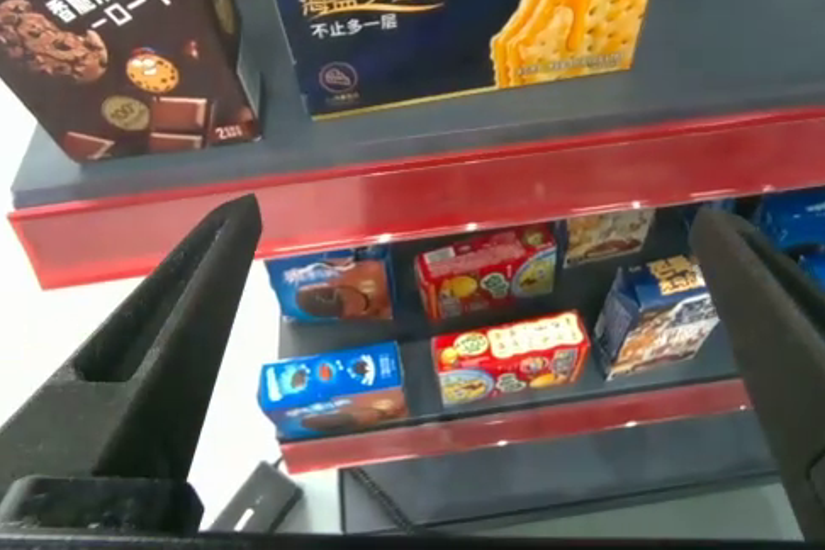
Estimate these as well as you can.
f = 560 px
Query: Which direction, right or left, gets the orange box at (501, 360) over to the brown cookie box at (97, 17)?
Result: left
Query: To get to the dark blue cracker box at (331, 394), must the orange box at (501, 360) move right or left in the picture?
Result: left
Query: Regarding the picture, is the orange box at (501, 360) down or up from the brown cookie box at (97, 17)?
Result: down
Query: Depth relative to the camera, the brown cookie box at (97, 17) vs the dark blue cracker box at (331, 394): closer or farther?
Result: closer
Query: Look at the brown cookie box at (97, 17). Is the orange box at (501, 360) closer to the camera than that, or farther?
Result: farther
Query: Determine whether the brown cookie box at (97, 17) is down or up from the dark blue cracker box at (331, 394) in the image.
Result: up
